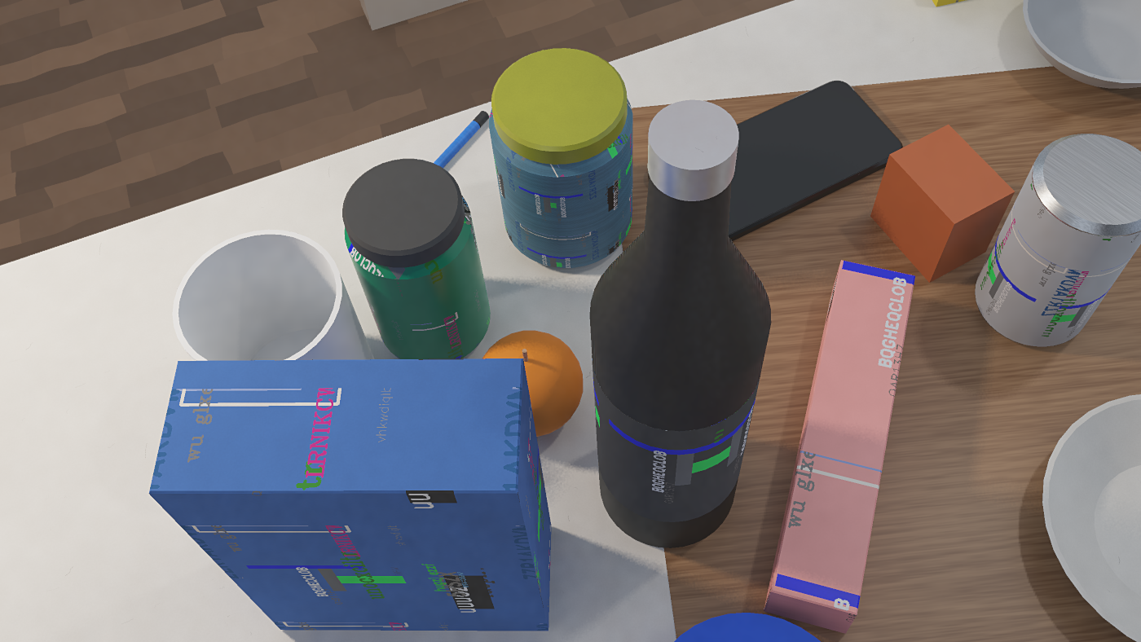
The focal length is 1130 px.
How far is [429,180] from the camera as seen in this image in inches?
23.52

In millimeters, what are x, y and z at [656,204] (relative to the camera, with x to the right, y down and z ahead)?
(30, -41, 396)

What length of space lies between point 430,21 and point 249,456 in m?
1.77

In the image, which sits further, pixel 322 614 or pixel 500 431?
pixel 322 614

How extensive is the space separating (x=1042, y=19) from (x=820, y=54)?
0.15 m

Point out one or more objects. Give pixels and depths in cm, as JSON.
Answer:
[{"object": "bottle", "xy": [678, 341], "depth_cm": 44.0}, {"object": "box", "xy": [364, 490], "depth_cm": 43.2}]

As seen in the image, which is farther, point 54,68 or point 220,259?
point 54,68

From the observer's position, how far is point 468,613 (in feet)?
1.87

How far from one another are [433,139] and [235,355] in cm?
20.7

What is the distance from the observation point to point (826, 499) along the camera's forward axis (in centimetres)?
58.8

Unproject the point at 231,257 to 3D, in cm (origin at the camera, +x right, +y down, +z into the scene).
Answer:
(-18.4, -3.5, 61.3)

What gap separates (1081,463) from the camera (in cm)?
61.4

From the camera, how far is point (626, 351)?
45.4 cm

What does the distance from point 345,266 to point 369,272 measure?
0.432ft

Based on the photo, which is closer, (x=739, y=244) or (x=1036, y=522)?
(x=1036, y=522)

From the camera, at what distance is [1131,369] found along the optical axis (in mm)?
658

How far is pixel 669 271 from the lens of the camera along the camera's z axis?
0.42 meters

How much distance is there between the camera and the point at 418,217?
58.6 cm
